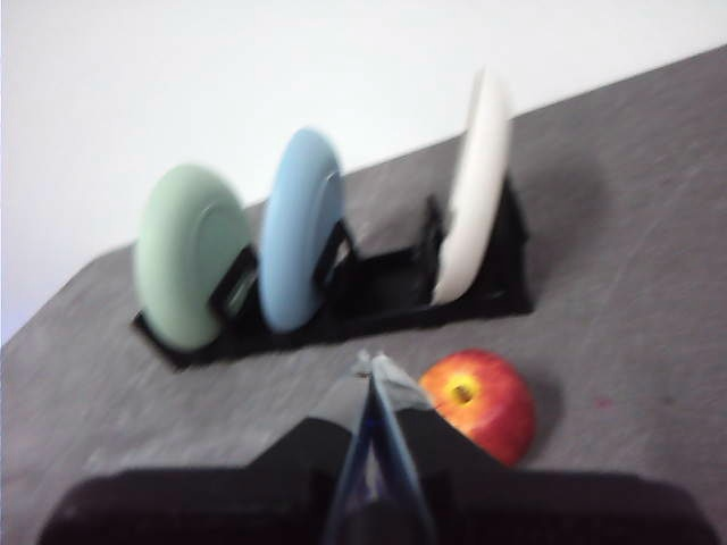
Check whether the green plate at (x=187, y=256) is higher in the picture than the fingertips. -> Yes.
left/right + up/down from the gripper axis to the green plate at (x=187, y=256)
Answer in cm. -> Aligning the claw with the green plate at (x=187, y=256) in the gripper frame takes 16.8 centimeters to the left and 8.5 centimeters down.
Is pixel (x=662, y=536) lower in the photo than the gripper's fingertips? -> Yes.
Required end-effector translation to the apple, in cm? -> You'd move 6.4 centimeters to the right, 10.5 centimeters down and 13.4 centimeters forward.
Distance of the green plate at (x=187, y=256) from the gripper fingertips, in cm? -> Approximately 37.9 centimeters.
